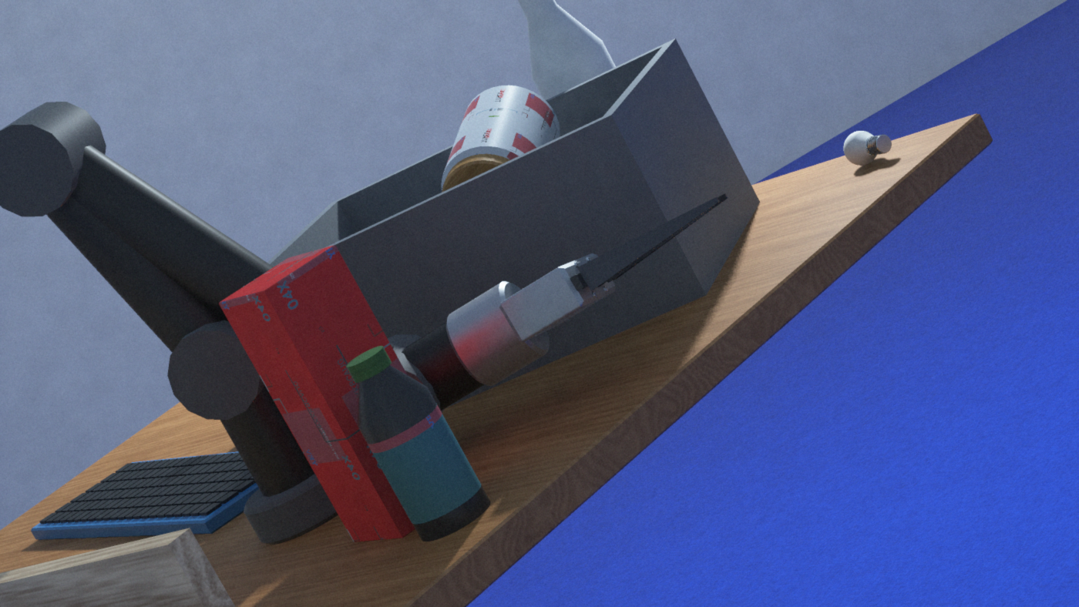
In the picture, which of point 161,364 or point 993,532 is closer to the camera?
point 993,532

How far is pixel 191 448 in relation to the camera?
2668mm

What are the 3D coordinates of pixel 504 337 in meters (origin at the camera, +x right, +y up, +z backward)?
(-0.027, -0.026, -2.030)

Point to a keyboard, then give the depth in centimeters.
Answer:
(156,499), 242.3 centimeters

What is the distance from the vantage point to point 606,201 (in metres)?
2.15

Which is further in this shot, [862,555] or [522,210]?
[862,555]

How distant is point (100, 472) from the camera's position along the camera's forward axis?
9.192ft

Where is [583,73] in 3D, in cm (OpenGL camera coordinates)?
(4.1, 21.5, -244.6)

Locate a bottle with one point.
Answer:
[415, 448]

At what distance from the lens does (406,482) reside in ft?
6.12

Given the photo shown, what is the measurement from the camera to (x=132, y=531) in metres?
2.40

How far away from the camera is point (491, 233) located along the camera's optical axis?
2.19 metres

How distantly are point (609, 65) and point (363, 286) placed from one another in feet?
1.24

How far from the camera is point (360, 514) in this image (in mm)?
1953

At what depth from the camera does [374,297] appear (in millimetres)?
2237

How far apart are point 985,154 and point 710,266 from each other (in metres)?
3.04

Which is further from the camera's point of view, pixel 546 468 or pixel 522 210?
pixel 522 210

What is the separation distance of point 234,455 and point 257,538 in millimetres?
285

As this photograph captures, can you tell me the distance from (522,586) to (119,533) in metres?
1.66
